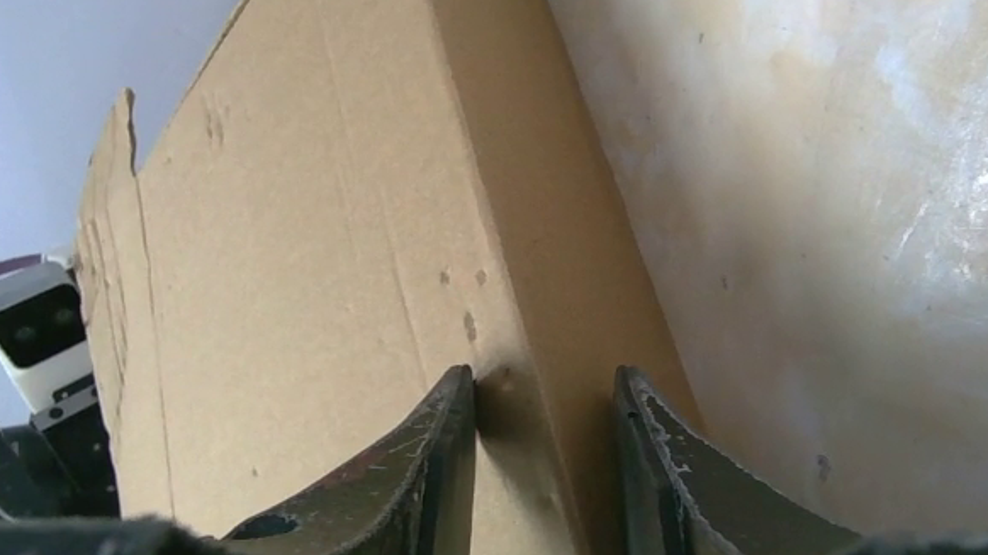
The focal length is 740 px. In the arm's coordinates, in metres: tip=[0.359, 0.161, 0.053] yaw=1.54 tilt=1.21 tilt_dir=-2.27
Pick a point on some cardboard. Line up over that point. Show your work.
Cardboard: pixel (364, 233)
Going straight down, the gripper lands at: (577, 378)
Gap right in the picture ≈ -0.057 m
Gap up in the picture ≈ 0.022 m
Picture right, in the arm's axes = (cos(yaw), sin(yaw)) = (cos(1.54), sin(1.54)) = (0.031, 1.000)
Picture up, in the arm's axes = (-sin(yaw), cos(yaw)) = (-1.000, 0.031)
Move = gap right × picture right + gap up × picture up = -0.057 × (0.031, 1.000) + 0.022 × (-1.000, 0.031) = (-0.024, -0.056) m
Target = tip + move = (0.359, 0.161) + (-0.024, -0.056) = (0.335, 0.105) m
Length of the move = √((-0.024)² + (-0.056)²) = 0.061 m
Lined up before the move (within 0.02 m)? 0.061 ≥ 0.02, so no
